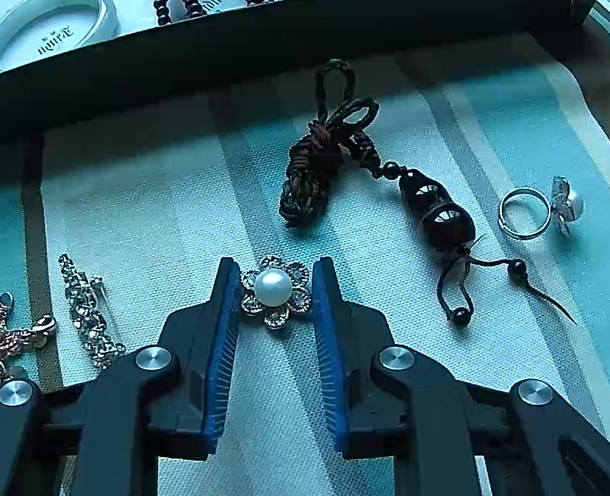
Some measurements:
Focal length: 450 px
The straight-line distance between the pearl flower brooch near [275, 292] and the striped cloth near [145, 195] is 56 millimetres.
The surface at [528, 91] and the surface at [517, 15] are 37 millimetres apart.
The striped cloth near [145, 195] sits 142 millimetres from the camera.
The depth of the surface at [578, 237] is 139 millimetres.
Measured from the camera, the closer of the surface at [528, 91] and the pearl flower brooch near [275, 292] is the pearl flower brooch near [275, 292].
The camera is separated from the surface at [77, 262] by 133 millimetres.
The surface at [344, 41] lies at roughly 153 millimetres from the camera.
